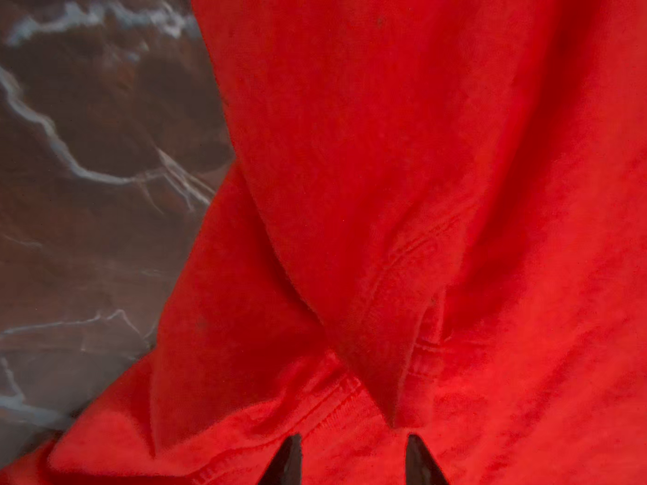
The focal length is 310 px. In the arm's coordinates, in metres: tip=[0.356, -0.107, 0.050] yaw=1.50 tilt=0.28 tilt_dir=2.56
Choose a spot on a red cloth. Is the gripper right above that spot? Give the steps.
Red cloth: pixel (495, 256)
Spot straight below the gripper: (336, 379)
Offset right in the picture ≈ 0.062 m
Offset up in the picture ≈ 0.051 m
Picture right, in the arm's axes = (cos(yaw), sin(yaw)) = (cos(1.50), sin(1.50)) = (0.071, 0.997)
Picture up, in the arm's axes = (-sin(yaw), cos(yaw)) = (-0.997, 0.071)
Move = offset right * picture right + offset up * picture up = 0.062 * (0.071, 0.997) + 0.051 * (-0.997, 0.071) = (-0.046, 0.065) m
Target = tip + move = (0.356, -0.107) + (-0.046, 0.065) = (0.310, -0.042) m
Length of the move = sqrt((-0.046)^2 + 0.065^2) = 0.080 m
Lined up (within 0.02 m)? 0.080 >= 0.02, so no
